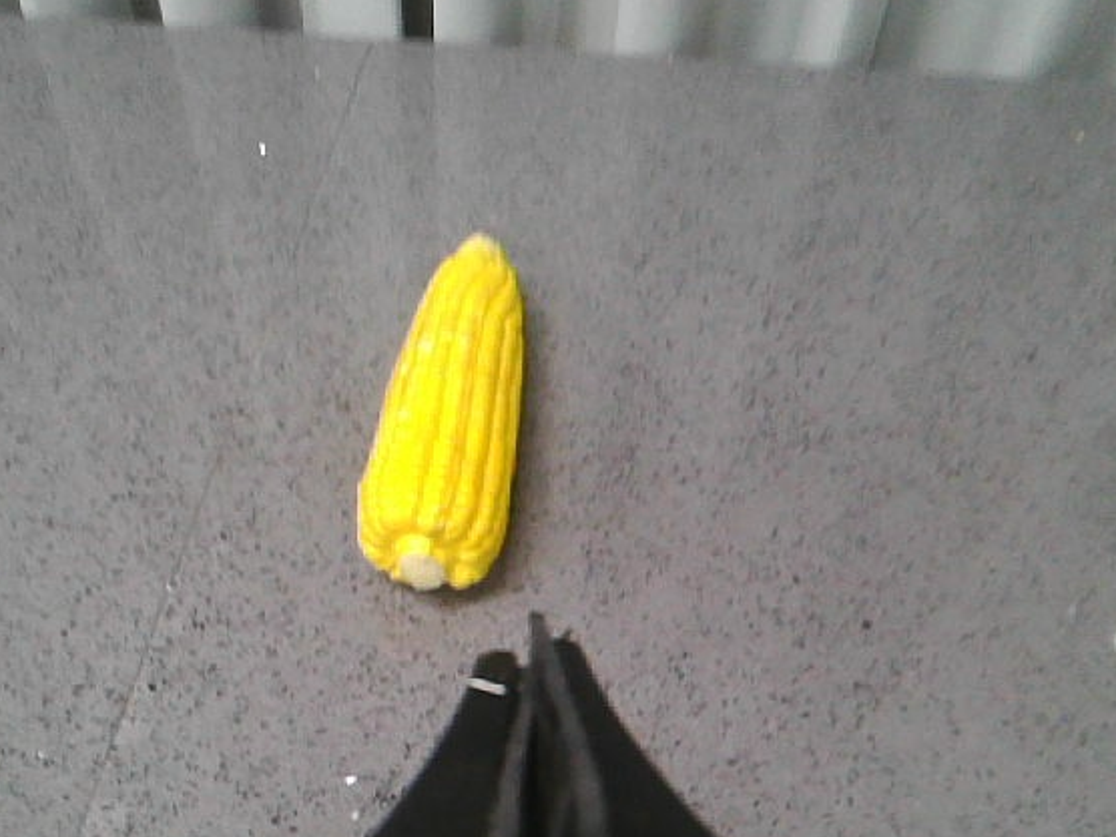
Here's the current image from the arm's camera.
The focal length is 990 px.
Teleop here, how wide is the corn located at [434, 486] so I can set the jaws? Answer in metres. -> Approximately 0.047 metres.
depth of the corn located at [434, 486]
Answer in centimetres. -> Estimated at 31.5 centimetres.
